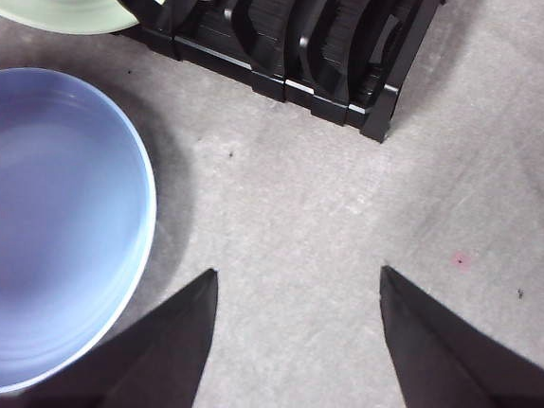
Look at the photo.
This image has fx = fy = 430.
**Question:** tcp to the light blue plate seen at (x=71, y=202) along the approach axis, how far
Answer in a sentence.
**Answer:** The approach depth from the fingertips to the light blue plate seen at (x=71, y=202) is about 0.158 m.

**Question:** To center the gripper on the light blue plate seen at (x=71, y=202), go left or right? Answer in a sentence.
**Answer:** In this image, the light blue plate seen at (x=71, y=202) sits on the gripper's left.

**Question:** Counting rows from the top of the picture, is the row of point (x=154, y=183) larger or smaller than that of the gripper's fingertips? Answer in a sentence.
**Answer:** The row number is smaller for point (x=154, y=183).

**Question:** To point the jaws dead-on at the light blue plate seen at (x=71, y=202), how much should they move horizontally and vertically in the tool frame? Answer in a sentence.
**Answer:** The sideways and vertical offset from the gripper's axis to the light blue plate seen at (x=71, y=202) is 0.151 m left and 0.046 m down.

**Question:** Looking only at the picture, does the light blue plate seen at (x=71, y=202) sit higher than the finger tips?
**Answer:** Yes.

